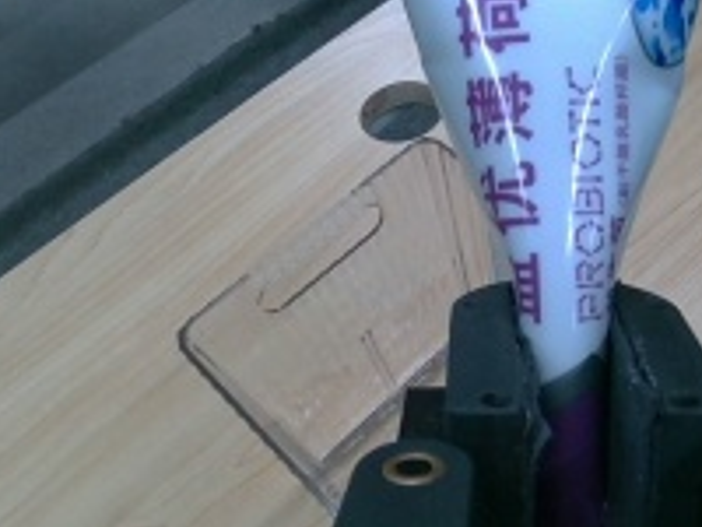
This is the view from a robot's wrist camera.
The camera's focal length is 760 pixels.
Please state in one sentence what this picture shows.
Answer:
The picture shows a black gripper holding a white tube with purple lettering above a light wooden surface on which a clear plastic object rests.
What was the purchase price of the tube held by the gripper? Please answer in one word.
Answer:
Unknown
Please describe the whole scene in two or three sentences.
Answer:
A black gripper holds a white tube printed with purple Chinese characters and smaller lettering. Beneath it is a light wood-grain surface with a round hole and a transparent plastic object that has a rounded slot. A dark grey area is visible beyond the edge of the surface in the upper left.
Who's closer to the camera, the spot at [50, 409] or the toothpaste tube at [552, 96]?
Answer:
The toothpaste tube at [552, 96].
